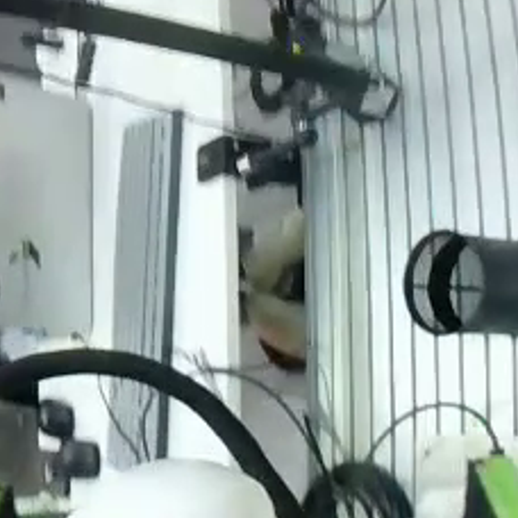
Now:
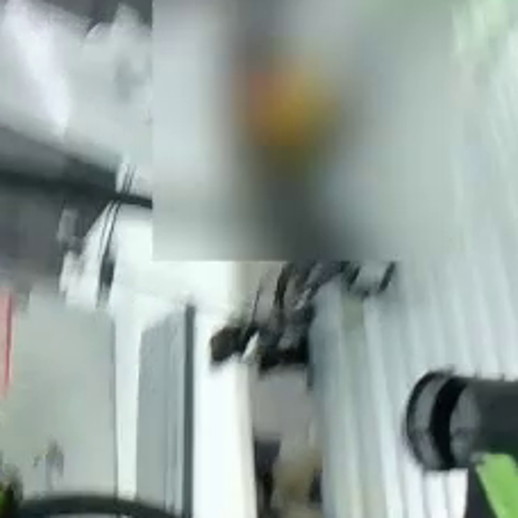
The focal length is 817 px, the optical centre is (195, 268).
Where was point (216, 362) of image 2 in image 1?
[205, 176]
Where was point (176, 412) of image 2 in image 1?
[158, 219]
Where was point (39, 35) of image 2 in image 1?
out of view
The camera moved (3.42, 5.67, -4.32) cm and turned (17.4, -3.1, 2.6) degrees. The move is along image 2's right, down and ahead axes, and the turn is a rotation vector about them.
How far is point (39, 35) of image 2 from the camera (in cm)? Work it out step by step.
In image 1: out of view, so can't triangulate
Depth by eye ≈ 102.0 cm
